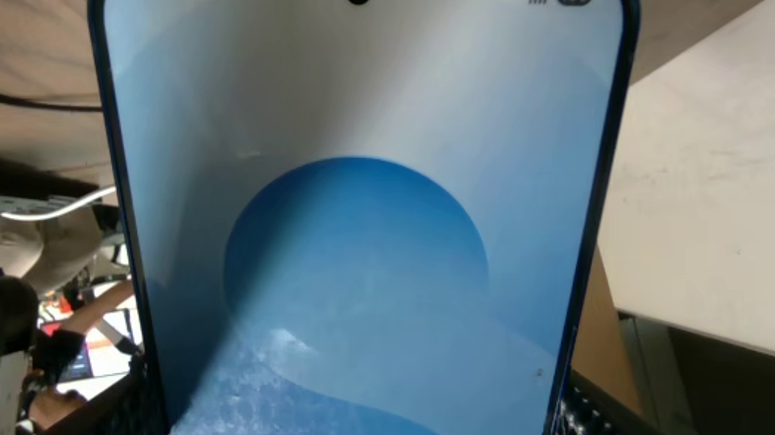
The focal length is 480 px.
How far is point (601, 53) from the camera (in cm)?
7.0
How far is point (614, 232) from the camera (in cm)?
82.7
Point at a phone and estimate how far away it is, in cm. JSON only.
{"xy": [362, 108], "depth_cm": 7.4}
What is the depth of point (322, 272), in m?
0.083
